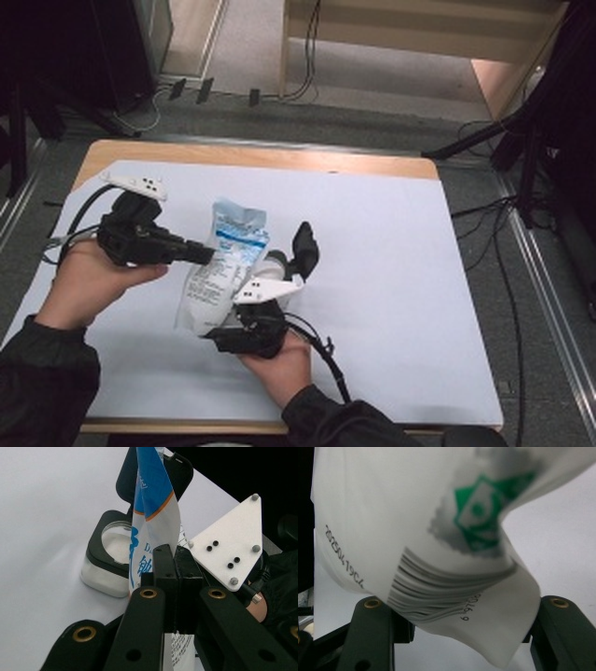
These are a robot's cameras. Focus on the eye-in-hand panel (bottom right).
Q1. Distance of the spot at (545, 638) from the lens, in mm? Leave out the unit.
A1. 69

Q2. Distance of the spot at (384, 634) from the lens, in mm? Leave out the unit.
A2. 60

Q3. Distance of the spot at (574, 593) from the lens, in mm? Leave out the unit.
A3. 138

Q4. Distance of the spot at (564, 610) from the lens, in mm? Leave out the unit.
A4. 70

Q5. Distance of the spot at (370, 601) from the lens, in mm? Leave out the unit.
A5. 75

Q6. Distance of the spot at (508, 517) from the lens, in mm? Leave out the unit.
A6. 209

